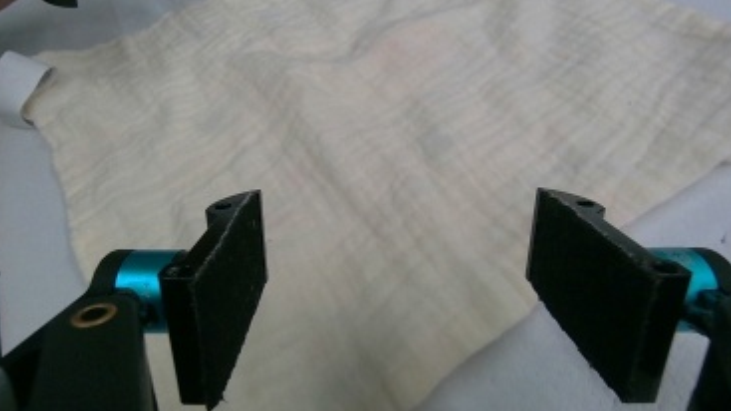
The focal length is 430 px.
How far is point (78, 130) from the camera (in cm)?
23.6
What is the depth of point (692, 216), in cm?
14.3
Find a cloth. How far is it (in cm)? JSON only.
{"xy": [399, 114], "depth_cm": 19.6}
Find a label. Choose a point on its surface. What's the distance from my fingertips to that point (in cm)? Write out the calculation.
Where the fingertips would meet: at (385, 236), depth ≈ 11.2 cm
Label: at (14, 84), depth ≈ 24.9 cm
Forward = object depth − fingertip depth = 24.9 − 11.2 = 13.7 cm
Right of the fingertips ≈ -20.5 cm
Down from the fingertips ≈ -7.8 cm
Straight-line distance = √(forward² + right² + down²) = √(13.7² + (-20.5)² + (-7.8)²) = 25.9 cm
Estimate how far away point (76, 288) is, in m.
0.173
